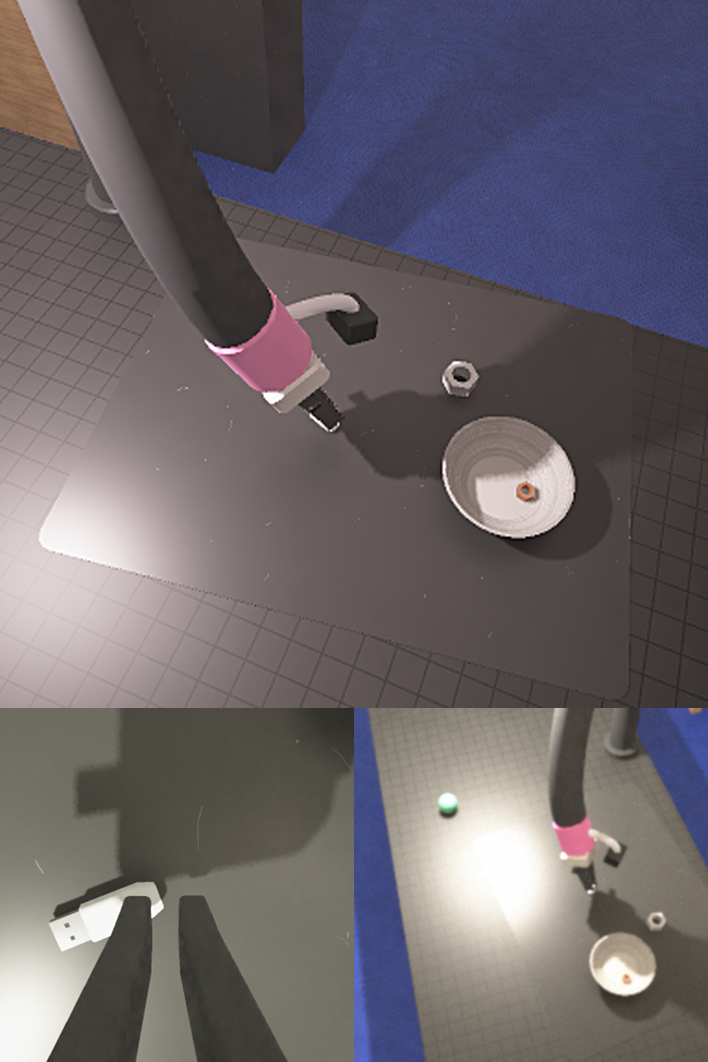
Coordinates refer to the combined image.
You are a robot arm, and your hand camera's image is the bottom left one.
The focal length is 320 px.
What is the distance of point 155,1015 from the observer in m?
0.138

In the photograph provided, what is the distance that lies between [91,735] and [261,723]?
0.068 m

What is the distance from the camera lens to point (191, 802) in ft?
0.416

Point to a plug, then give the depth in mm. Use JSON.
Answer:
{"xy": [99, 915], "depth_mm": 116}

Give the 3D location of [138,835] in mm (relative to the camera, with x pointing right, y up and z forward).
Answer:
(-15, 19, 124)

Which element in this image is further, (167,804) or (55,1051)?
(167,804)

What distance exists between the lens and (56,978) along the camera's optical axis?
0.410 feet

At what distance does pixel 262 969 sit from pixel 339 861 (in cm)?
6.1

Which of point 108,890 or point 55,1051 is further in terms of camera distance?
point 108,890

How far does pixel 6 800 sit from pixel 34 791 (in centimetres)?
1.0

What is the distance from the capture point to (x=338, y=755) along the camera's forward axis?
5.49 inches

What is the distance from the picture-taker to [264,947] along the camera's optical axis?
14.6cm

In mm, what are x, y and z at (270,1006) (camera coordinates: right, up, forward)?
(44, -58, 153)

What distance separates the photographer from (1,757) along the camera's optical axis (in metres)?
0.108

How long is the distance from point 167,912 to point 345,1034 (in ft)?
0.387

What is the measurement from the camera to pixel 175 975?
0.138 meters

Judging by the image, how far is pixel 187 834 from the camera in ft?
0.422
